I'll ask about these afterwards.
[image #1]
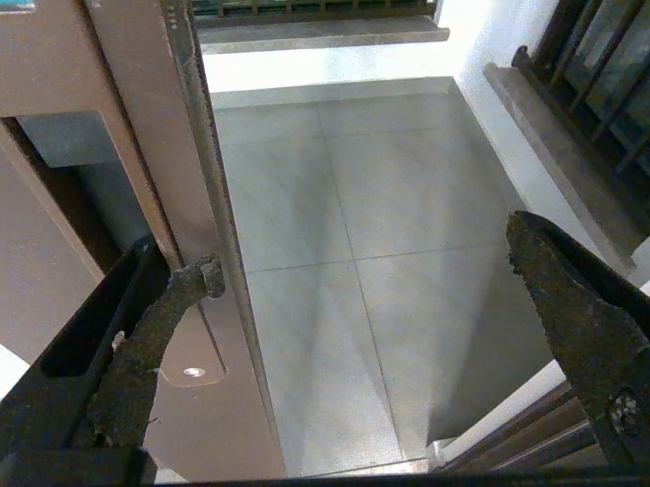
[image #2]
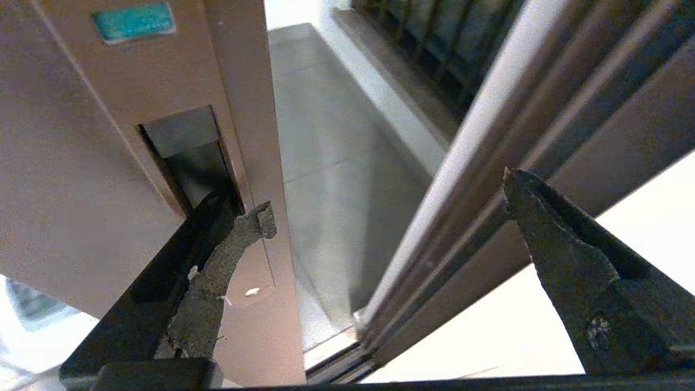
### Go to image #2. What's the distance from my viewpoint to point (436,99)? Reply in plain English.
993 mm.

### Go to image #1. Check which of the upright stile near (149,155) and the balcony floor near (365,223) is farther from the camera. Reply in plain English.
The balcony floor lies farther out.

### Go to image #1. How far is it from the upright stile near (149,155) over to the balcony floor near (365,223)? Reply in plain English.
Roughly 1094 mm.

